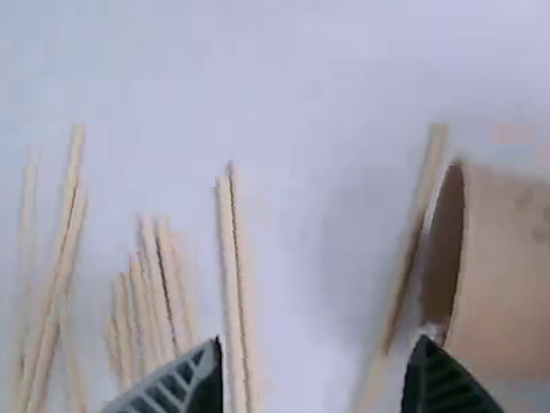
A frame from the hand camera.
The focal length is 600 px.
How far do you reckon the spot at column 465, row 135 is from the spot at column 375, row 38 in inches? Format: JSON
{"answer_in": 2.3}

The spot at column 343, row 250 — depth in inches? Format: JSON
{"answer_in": 10.3}

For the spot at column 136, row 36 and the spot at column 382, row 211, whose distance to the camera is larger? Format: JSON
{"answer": "spot at column 136, row 36"}

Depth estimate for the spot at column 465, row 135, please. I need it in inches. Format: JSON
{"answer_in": 10.1}

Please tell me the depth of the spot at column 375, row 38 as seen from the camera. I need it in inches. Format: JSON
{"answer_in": 10.6}

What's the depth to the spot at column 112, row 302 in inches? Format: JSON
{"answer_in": 11.3}

